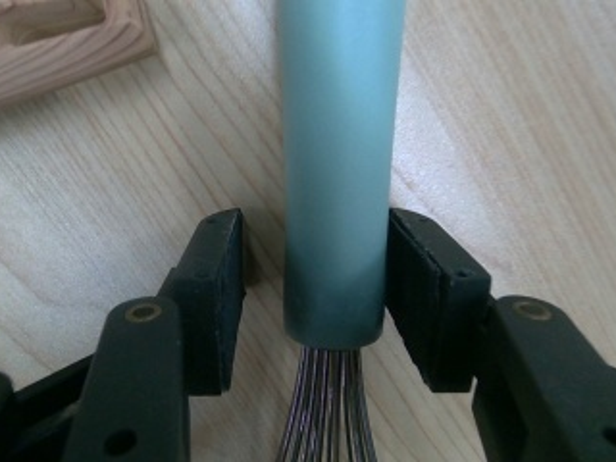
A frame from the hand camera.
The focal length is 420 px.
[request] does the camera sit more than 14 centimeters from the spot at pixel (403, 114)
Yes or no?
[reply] no
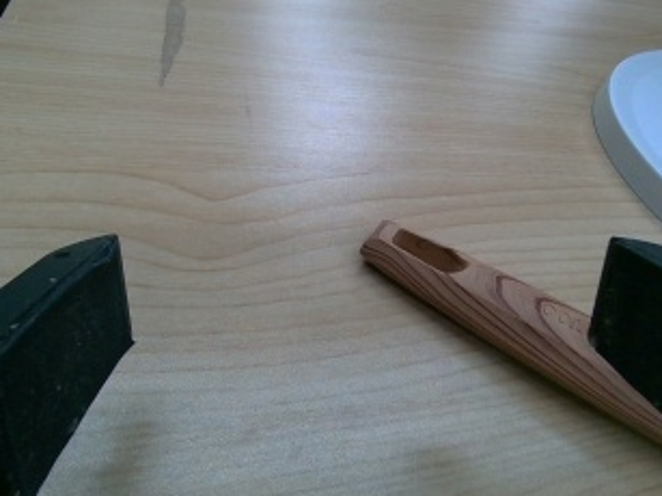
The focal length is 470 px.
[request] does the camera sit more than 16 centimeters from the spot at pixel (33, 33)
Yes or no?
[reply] yes
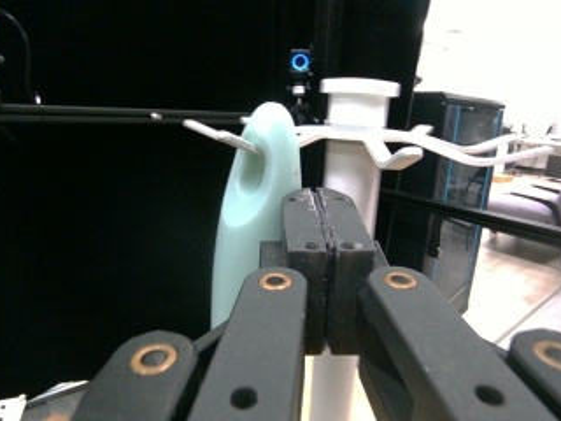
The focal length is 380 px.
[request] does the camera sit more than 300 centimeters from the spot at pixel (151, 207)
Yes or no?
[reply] no
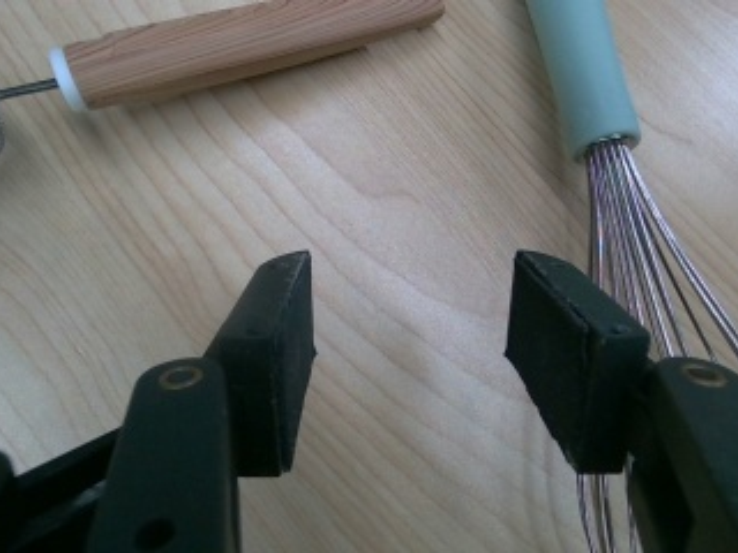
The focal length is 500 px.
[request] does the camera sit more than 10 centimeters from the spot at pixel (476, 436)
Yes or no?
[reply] yes
